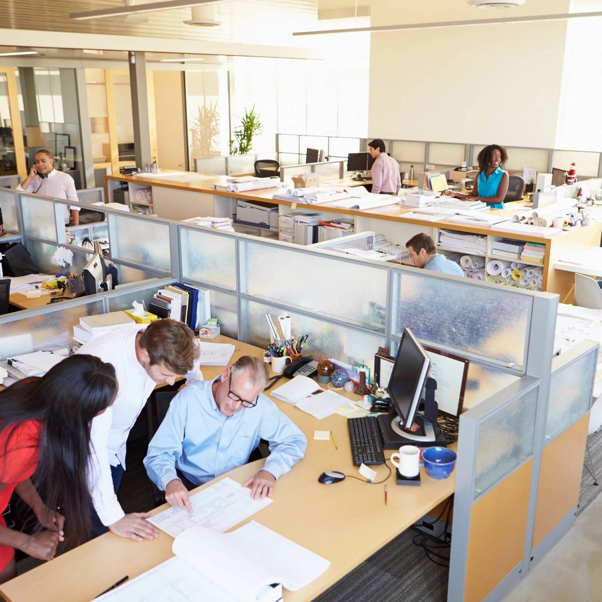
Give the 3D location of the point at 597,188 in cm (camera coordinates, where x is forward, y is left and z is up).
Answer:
(763, -345, 131)

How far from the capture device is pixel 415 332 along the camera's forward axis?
9.57 feet

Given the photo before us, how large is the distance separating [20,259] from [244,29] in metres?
7.98

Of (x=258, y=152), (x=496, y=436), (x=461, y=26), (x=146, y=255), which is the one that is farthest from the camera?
(x=258, y=152)

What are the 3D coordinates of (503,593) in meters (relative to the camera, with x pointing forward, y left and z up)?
(2.73, -0.85, -1.22)

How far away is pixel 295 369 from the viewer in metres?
3.28

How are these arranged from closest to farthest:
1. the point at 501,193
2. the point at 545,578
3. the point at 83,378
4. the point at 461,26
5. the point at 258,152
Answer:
the point at 83,378 → the point at 545,578 → the point at 501,193 → the point at 461,26 → the point at 258,152

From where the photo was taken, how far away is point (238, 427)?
2.51 meters

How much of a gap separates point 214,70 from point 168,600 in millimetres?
11845

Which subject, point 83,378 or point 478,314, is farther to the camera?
point 478,314

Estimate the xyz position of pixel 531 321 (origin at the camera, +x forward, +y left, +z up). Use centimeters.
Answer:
(250, -88, -8)

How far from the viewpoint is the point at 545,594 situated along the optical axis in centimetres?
278

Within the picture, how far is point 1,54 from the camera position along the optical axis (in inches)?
335

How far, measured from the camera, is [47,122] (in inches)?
386

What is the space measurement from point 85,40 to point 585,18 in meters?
6.52

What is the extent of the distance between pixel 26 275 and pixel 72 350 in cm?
199

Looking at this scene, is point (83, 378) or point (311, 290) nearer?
point (83, 378)

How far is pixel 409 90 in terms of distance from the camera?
10.7m

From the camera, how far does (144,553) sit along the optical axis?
1995mm

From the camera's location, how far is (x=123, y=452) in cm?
274

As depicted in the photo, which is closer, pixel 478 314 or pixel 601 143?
pixel 478 314

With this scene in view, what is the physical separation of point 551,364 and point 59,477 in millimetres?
1818

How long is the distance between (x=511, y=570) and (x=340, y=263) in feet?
5.03
